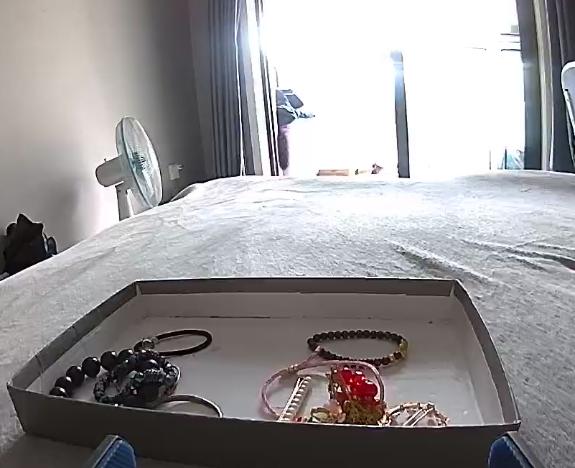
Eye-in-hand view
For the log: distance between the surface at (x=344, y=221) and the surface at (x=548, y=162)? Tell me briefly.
About 1.96 m.
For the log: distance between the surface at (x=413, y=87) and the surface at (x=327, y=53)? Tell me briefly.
About 0.65 m.
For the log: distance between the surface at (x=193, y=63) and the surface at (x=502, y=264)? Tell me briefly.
About 2.63 m.
